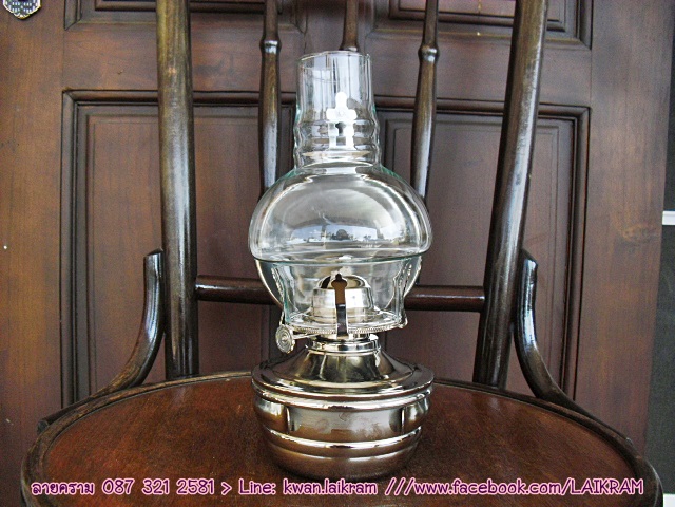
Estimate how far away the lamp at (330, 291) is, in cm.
45.9
